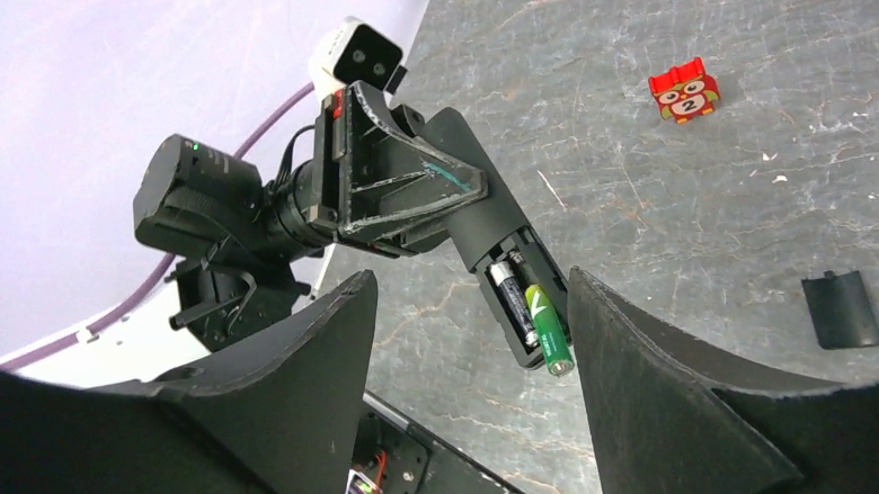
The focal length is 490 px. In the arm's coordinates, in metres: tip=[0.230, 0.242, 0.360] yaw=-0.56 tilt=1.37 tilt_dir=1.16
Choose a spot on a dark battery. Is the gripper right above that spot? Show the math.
Dark battery: at (503, 275)
Spot straight below the gripper: (728, 385)
Offset right in the picture ≈ -0.033 m
Offset up in the picture ≈ 0.028 m
Picture right, in the arm's axes = (cos(yaw), sin(yaw)) = (cos(-0.56), sin(-0.56)) = (0.847, -0.531)
Picture up, in the arm's axes = (-sin(yaw), cos(yaw)) = (0.531, 0.847)
Move = offset right · picture right + offset up · picture up = -0.033 · (0.847, -0.531) + 0.028 · (0.531, 0.847) = (-0.013, 0.041) m
New position = tip + move = (0.230, 0.242) + (-0.013, 0.041) = (0.217, 0.283) m
Distance to move = √((-0.013)² + 0.041²) = 0.043 m
Lined up (within 0.02 m)? 0.043 ≥ 0.02, so no
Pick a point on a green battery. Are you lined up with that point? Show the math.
Green battery: at (559, 359)
Spot straight below the gripper: (728, 385)
Offset right in the picture ≈ -0.002 m
Offset up in the picture ≈ -0.015 m, after correcting for the viewing angle (in raw pixels, the point is above the landing spot)
Picture right, in the arm's axes = (cos(yaw), sin(yaw)) = (cos(-0.56), sin(-0.56)) = (0.847, -0.531)
Picture up, in the arm's axes = (-sin(yaw), cos(yaw)) = (0.531, 0.847)
Move = offset right · picture right + offset up · picture up = -0.002 · (0.847, -0.531) + (-0.015) · (0.531, 0.847) = (-0.010, -0.012) m
New position = tip + move = (0.230, 0.242) + (-0.010, -0.012) = (0.220, 0.230) m
Distance to move = √((-0.010)² + (-0.012)²) = 0.016 m
Lined up (within 0.02 m)? 0.016 < 0.02, so yes
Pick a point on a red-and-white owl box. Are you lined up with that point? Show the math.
Red-and-white owl box: at (685, 91)
Spot straight below the gripper: (728, 385)
Offset right in the picture ≈ 0.027 m, after correcting for the viewing angle (in raw pixels, the point is left of the landing spot)
Offset up in the picture ≈ 0.256 m
Picture right, in the arm's axes = (cos(yaw), sin(yaw)) = (cos(-0.56), sin(-0.56)) = (0.847, -0.531)
Picture up, in the arm's axes = (-sin(yaw), cos(yaw)) = (0.531, 0.847)
Move = offset right · picture right + offset up · picture up = 0.027 · (0.847, -0.531) + 0.256 · (0.531, 0.847) = (0.159, 0.202) m
New position = tip + move = (0.230, 0.242) + (0.159, 0.202) = (0.389, 0.444) m
Distance to move = √(0.159² + 0.202²) = 0.257 m
Lined up (within 0.02 m)? 0.257 ≥ 0.02, so no
